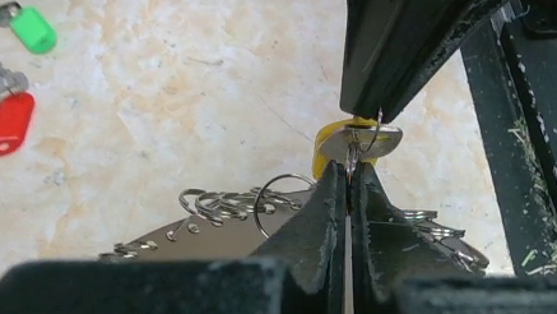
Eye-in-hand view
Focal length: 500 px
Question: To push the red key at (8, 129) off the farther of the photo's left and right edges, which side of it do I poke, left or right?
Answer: left

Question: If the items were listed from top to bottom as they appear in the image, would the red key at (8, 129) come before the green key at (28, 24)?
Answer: no

